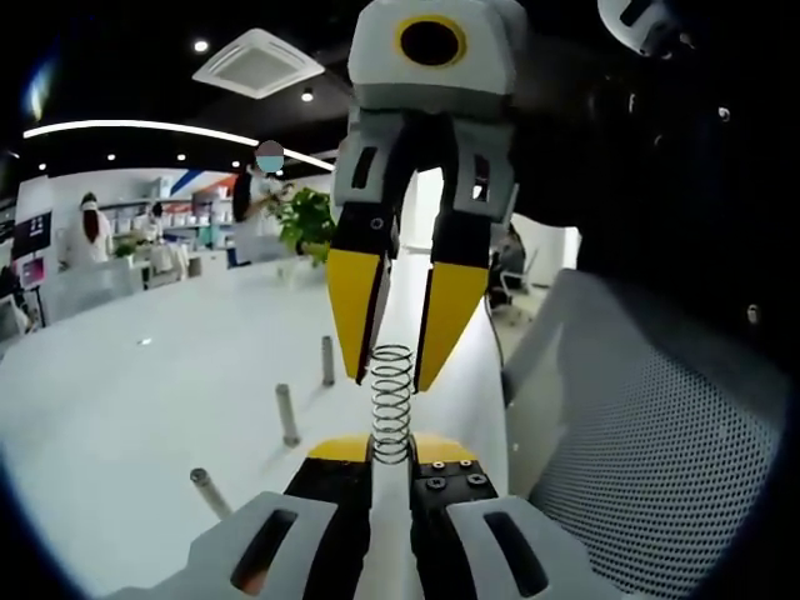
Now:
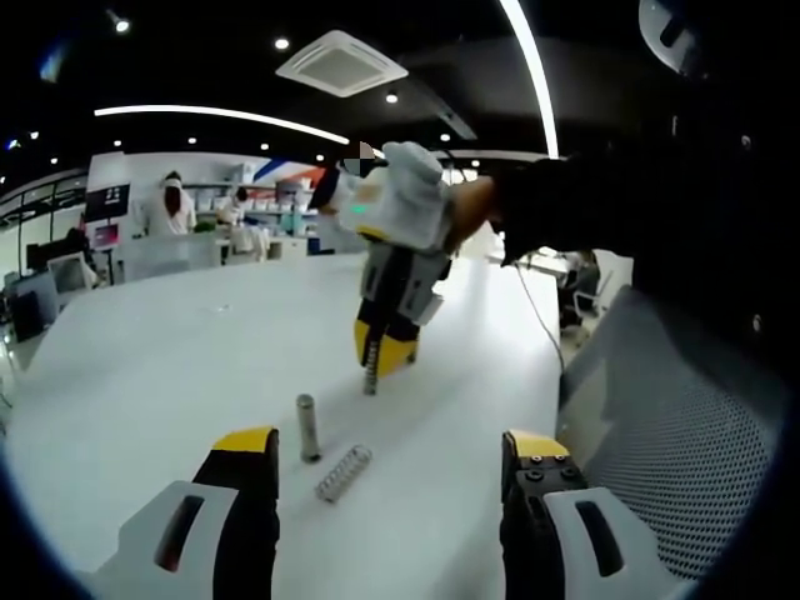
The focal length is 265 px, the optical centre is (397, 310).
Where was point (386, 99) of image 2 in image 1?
[302, 98]
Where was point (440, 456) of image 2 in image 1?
[378, 499]
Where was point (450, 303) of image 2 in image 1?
hidden
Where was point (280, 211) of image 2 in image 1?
[198, 224]
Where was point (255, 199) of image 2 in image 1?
[173, 214]
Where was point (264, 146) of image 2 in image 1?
[180, 157]
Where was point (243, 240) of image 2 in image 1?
[162, 259]
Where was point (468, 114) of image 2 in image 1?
hidden
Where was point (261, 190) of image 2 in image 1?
[178, 204]
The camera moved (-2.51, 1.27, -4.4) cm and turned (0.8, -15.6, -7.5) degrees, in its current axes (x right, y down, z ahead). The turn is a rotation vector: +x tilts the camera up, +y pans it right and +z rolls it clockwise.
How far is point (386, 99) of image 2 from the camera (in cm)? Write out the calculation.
Match in image 1: (302, 98)
Lens distortion: too large to triangulate
Estimated depth ≈ 283.9 cm
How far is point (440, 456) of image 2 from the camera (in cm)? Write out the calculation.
Match in image 1: (378, 499)
Lens distortion: too large to triangulate
Estimated depth ≈ 19.1 cm
